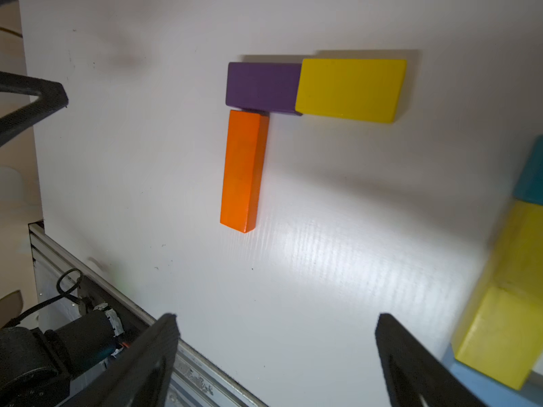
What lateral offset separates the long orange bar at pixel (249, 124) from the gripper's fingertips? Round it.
left: 2 cm

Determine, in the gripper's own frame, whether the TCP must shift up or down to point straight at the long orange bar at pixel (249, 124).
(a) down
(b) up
(b) up

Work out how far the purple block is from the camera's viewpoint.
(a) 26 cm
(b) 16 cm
(b) 16 cm

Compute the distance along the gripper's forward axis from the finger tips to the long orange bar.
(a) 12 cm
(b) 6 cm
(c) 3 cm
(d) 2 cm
(a) 12 cm

